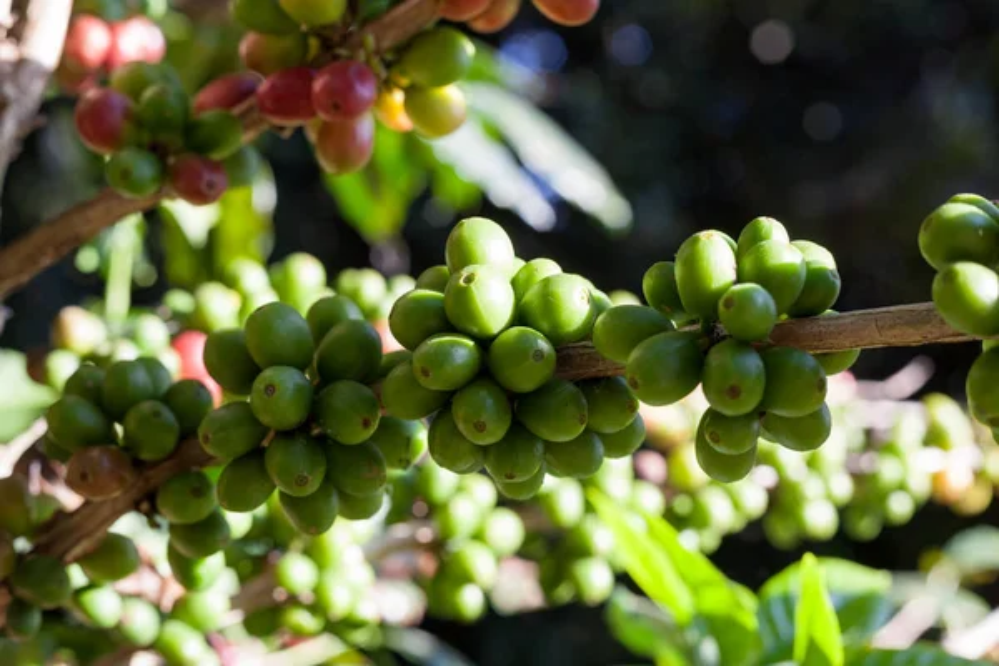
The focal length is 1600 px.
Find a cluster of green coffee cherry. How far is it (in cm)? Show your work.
Position in the image: (505, 365)
Edge pixels: (438, 265), (575, 475)
Apparent span = √((575 - 438)² + (475 - 265)²) = 251 px
Physical span ≈ 4.1 cm
Distance = focal length × physical span / apparent span = 1600 × 4.1 / 251 = 26.1 cm
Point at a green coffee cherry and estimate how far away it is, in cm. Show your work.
Position in the image: (705, 272)
Edge pixels: (698, 315), (710, 232)
Apparent span = √((710 - 698)² + (315 - 232)²) = 84 px
Physical span ≈ 1.3 cm
Distance = focal length × physical span / apparent span = 1600 × 1.3 / 84 = 24.8 cm
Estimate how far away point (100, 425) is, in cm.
29.6
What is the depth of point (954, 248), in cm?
23.3
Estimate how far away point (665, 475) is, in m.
0.484
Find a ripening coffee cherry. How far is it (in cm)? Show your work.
Position in the image: (437, 57)
Edge pixels: (398, 72), (473, 44)
Apparent span = √((473 - 398)² + (72 - 44)²) = 80 px
Physical span ≈ 1.7 cm
Distance = focal length × physical span / apparent span = 1600 × 1.7 / 80 = 34.0 cm
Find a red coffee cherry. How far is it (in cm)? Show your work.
Position in the image: (227, 92)
Edge pixels: (193, 105), (262, 77)
Apparent span = √((262 - 193)² + (105 - 77)²) = 74 px
Physical span ≈ 1.6 cm
Distance = focal length × physical span / apparent span = 1600 × 1.6 / 74 = 34.6 cm
